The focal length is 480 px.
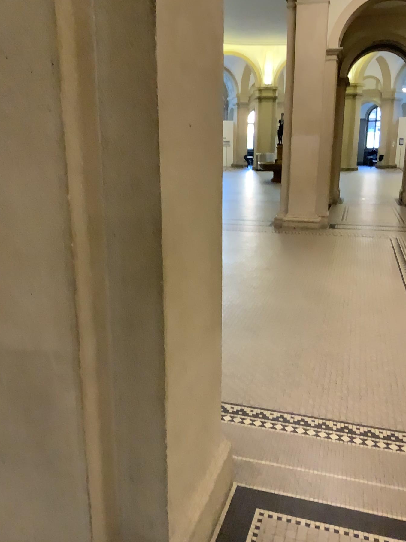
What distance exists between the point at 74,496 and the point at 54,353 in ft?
1.52

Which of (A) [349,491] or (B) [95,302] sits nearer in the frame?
(B) [95,302]

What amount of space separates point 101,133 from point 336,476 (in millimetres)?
1959

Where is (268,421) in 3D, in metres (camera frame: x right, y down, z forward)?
(0.38, 0.88, 2.82)

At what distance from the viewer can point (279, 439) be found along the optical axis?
104 inches

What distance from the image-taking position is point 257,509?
2.14 m

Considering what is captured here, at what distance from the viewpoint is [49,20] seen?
1.14m

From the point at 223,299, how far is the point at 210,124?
3.20m

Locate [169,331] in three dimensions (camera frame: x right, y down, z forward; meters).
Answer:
(-0.11, 0.19, 1.53)

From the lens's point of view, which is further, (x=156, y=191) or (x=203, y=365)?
(x=203, y=365)

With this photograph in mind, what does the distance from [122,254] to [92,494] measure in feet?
2.42

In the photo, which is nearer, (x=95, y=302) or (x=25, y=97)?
(x=25, y=97)

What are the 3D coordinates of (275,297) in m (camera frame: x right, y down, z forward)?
(0.74, 0.27, 4.94)

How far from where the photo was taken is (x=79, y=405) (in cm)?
139

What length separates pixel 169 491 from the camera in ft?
5.45

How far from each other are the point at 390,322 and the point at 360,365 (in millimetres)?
980

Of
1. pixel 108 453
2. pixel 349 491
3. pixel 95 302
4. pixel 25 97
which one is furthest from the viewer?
pixel 349 491

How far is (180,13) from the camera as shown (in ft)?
4.60

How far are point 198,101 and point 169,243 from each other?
52cm

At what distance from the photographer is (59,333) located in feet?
4.39

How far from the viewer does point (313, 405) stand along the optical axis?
2.99 meters

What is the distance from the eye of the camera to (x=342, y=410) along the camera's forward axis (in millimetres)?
2934

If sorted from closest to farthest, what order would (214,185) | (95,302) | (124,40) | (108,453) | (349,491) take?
(124,40)
(95,302)
(108,453)
(214,185)
(349,491)
